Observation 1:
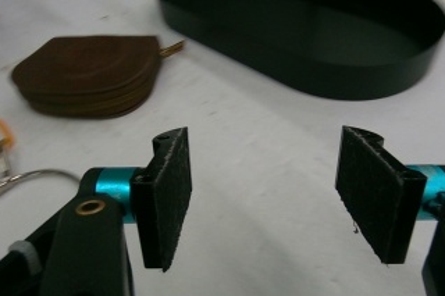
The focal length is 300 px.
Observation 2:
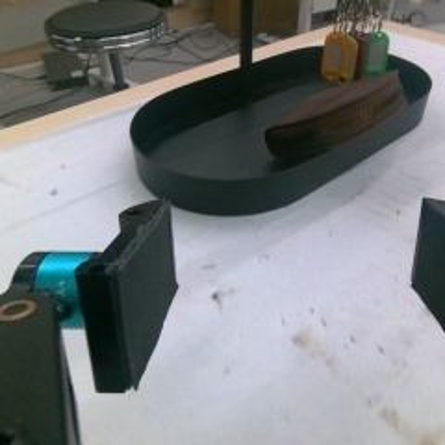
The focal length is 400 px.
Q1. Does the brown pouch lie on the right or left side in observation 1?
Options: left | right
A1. left

